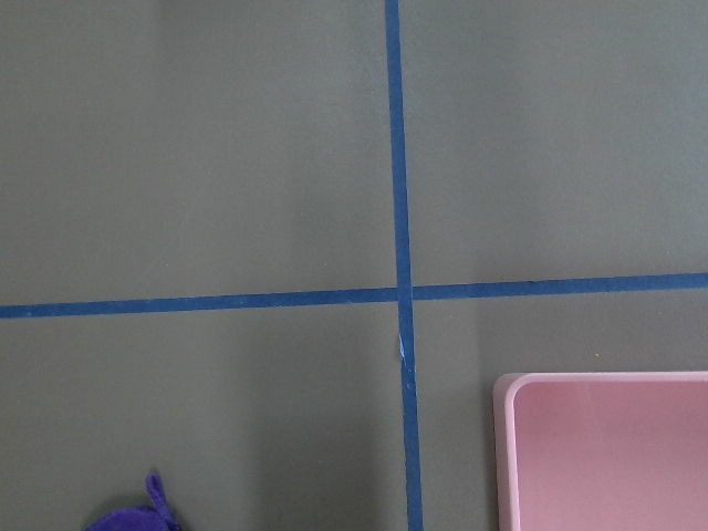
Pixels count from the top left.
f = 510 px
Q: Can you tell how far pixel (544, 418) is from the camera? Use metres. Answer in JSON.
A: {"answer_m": 0.341}
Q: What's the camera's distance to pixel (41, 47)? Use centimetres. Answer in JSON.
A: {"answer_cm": 41.8}
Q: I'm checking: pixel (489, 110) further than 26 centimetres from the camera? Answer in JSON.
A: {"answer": true}
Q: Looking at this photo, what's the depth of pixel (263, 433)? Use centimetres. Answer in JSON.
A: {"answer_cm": 36.3}
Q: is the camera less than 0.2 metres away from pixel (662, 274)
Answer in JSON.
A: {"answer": false}
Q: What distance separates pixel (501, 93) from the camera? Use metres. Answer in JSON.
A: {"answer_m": 0.372}
